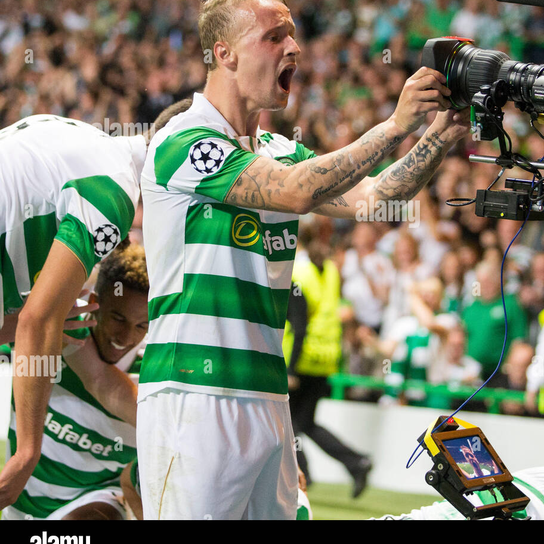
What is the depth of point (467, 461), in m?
2.72
